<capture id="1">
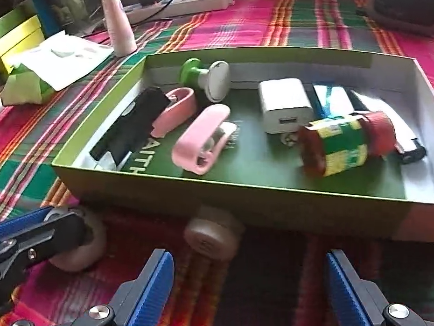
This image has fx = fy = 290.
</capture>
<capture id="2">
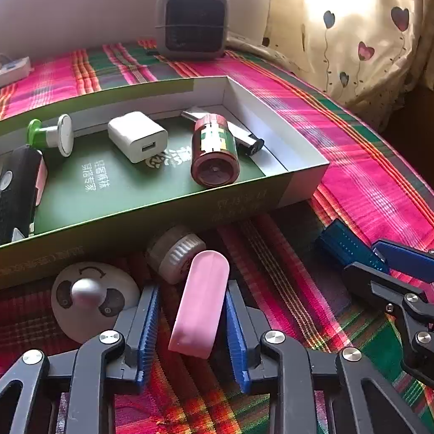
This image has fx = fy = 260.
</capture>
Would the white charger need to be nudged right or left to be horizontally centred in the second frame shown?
right

